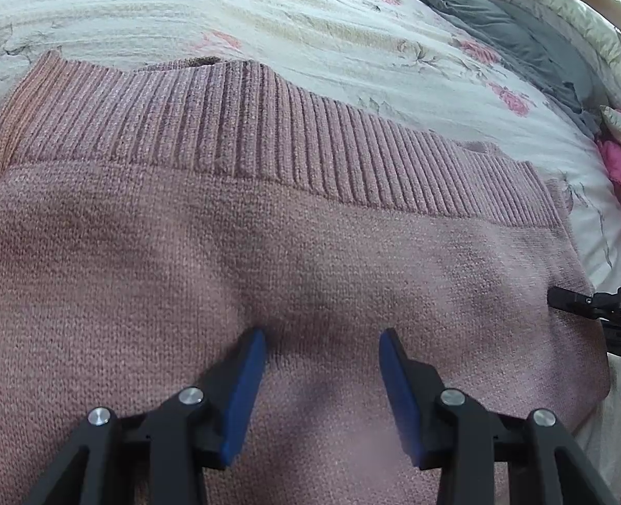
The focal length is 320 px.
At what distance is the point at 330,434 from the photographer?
10.6 centimetres

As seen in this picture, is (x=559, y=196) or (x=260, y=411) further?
(x=559, y=196)

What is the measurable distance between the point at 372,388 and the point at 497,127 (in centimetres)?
35.5

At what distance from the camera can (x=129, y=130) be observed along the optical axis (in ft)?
0.36

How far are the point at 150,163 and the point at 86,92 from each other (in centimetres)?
6.4

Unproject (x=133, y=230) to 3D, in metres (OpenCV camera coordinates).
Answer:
(-0.061, -0.008, 0.097)

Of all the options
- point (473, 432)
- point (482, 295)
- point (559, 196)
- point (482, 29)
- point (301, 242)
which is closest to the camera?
point (473, 432)

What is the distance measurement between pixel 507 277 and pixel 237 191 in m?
0.17

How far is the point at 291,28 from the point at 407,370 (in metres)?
0.33

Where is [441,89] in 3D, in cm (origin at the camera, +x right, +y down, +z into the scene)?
(15.5, -19.7, 32.2)

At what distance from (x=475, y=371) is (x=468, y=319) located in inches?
1.14

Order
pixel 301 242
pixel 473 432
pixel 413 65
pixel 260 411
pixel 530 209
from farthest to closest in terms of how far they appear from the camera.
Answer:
1. pixel 413 65
2. pixel 530 209
3. pixel 301 242
4. pixel 260 411
5. pixel 473 432

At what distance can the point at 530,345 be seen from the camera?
0.559 ft

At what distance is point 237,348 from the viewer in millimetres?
100

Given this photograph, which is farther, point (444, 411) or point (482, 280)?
point (482, 280)

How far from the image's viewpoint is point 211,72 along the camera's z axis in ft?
0.46

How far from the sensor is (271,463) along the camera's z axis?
0.09m

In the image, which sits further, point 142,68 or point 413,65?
point 413,65

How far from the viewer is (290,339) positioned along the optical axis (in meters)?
0.12

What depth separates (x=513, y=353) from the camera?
162 mm

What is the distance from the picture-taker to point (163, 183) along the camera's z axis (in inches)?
4.28

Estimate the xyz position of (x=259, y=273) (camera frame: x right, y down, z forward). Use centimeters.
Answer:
(-1.9, 0.8, 11.7)

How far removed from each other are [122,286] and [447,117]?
12.88 inches
